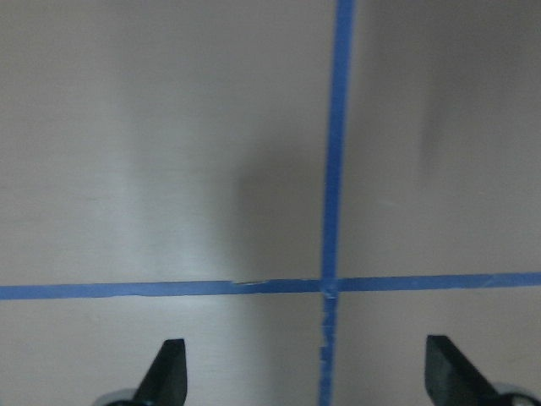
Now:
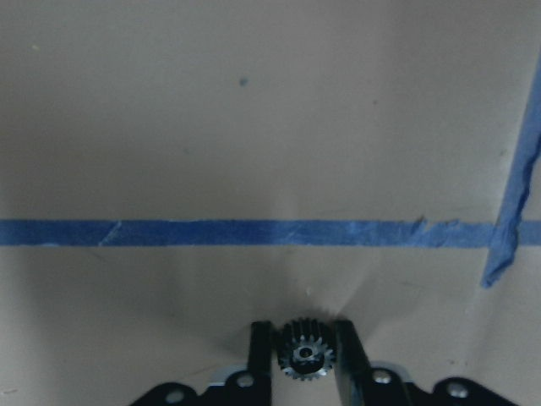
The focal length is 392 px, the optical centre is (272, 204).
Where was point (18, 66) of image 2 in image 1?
[396, 192]
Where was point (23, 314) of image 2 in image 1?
[364, 323]
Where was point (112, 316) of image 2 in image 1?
[415, 322]
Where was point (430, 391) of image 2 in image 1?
on the gripper
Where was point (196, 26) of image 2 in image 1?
[486, 169]
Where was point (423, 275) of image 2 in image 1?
out of view
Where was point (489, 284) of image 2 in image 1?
out of view
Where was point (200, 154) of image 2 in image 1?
[479, 229]
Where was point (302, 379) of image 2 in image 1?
on the gripper
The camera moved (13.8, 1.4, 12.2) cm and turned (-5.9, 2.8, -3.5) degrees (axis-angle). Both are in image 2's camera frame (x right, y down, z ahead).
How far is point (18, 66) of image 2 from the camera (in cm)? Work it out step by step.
In image 1: (396, 192)
Lens distortion: small
Corrected for the turn = (396, 192) rotated by (5.9, -2.8, 3.5) degrees = (378, 159)
Parallax in x = 378 - 18 = 360 px
Pixels from centre = 378 - 272 = 106 px
Depth = (focal length * move right - pixels from centre * move ahead) / parallax = (392 * 13.8 - 106 * 12.2) / 360 = (5409.6 - 1293.2) / 360 = 4116.4 / 360 = 11.4 cm
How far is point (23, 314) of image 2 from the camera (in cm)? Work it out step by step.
In image 1: (364, 323)
Lens distortion: small
Corrected for the turn = (364, 323) rotated by (5.9, -2.8, 3.5) degrees = (336, 284)
Parallax in x = 336 - 23 = 313 px
Pixels from centre = 336 - 272 = 64 px
Depth = (focal length * move right - pixels from centre * move ahead) / parallax = (392 * 13.8 - 64 * 12.2) / 313 = (5409.6 - 780.8) / 313 = 4628.8 / 313 = 14.8 cm
